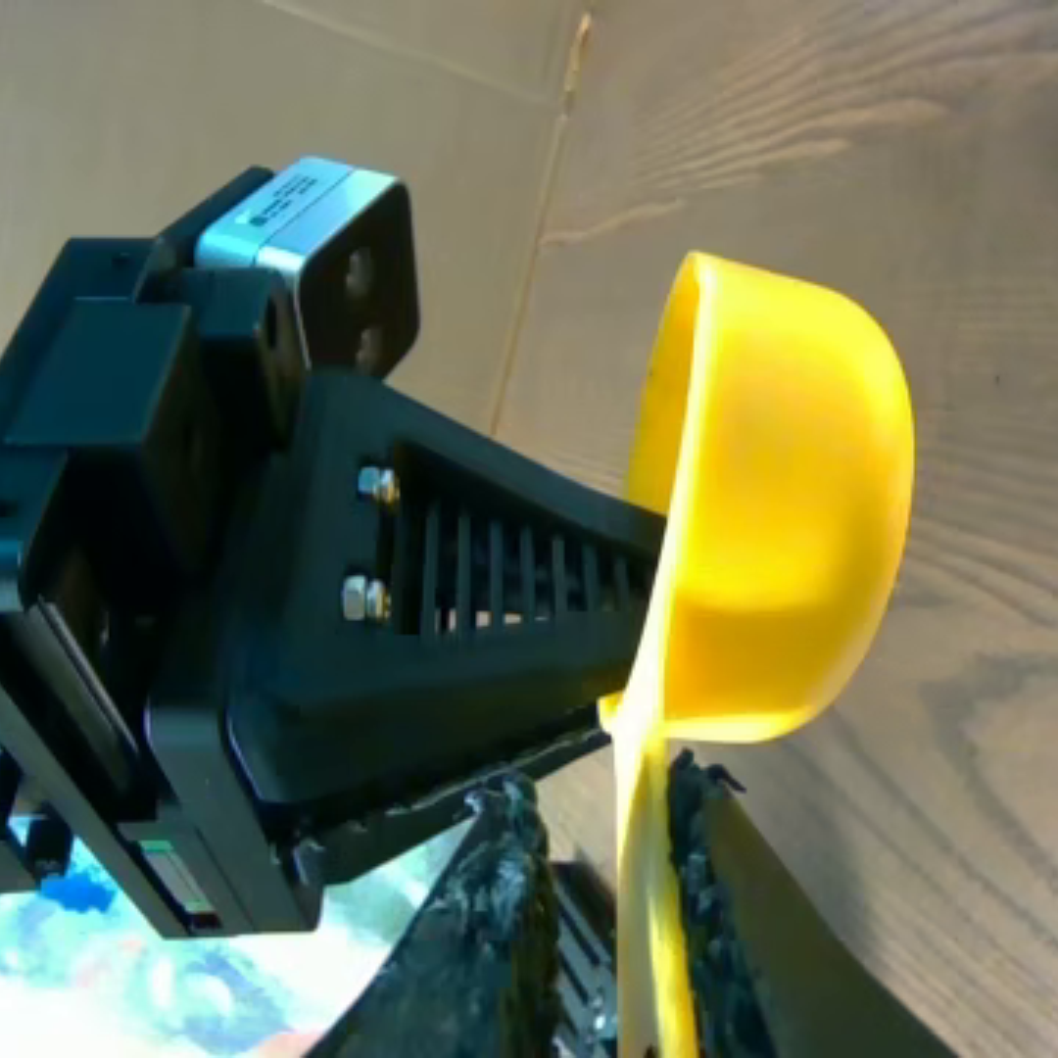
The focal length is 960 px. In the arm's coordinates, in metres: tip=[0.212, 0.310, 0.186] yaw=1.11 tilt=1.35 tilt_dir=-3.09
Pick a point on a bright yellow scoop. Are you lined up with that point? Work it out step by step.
Bright yellow scoop: at (774, 442)
Spot straight below the gripper: right of the image
Error right in the image ≈ 0.022 m (measured in the arm's xy plane; from this camera angle, the point appears left of the landing spot)
Error up in the image ≈ 0.044 m
Image right, in the arm's axes = (cos(yaw), sin(yaw)) = (cos(1.11), sin(1.11)) = (0.445, 0.896)
Image up, in the arm's axes = (-sin(yaw), cos(yaw)) = (-0.896, 0.445)
Move = error right × image right + error up × image up = 0.022 × (0.445, 0.896) + 0.044 × (-0.896, 0.445) = (-0.030, 0.039) m
New position = tip + move = (0.212, 0.310) + (-0.030, 0.039) = (0.182, 0.349) m
Length of the move = √((-0.030)² + 0.039²) = 0.049 m
Lined up (within 0.02 m)? 0.049 ≥ 0.02, so no
